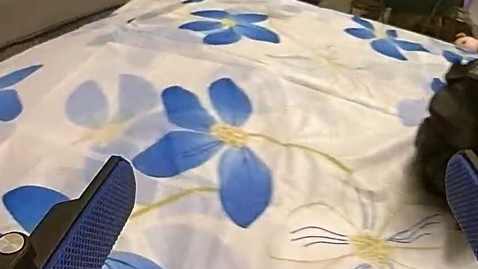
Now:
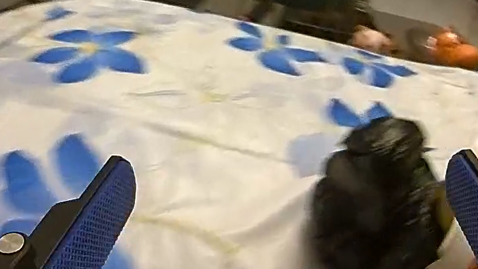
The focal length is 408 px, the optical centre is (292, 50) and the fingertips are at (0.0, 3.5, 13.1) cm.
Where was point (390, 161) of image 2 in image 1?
out of view
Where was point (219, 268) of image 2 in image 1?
[339, 183]
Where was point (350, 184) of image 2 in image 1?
[448, 111]
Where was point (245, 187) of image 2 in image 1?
[362, 128]
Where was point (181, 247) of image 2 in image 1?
[310, 165]
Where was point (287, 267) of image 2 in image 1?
[393, 188]
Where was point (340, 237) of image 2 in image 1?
[437, 160]
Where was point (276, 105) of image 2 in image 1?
[386, 78]
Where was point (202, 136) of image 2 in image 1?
[328, 89]
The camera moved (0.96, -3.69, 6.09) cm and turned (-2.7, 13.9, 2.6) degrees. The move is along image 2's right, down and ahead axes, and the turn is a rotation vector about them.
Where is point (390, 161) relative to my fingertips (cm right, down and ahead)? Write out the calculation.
Same point in image 1: out of view, so can't triangulate
Depth by eye ≈ 15.4 cm
Right of the camera ≈ 3.9 cm
Down from the camera ≈ 4.4 cm
From the fingertips = (right, down, depth) − fingertips = (3.9, 4.4, 15.4) − (0.0, 3.5, 13.1) = (3.9, 0.9, 2.3) cm
Is that point where the fingertips would close? no
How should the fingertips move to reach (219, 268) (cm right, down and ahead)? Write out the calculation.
Same point in image 1: (339, 183)
Lens distortion: too large to triangulate
Depth by eye ≈ 17.2 cm
Right of the camera ≈ -3.4 cm
Down from the camera ≈ 10.4 cm
From the fingertips = (right, down, depth) − fingertips = (-3.4, 10.4, 17.2) − (0.0, 3.5, 13.1) = (-3.4, 6.9, 4.1) cm
Is that point where the fingertips would close? no
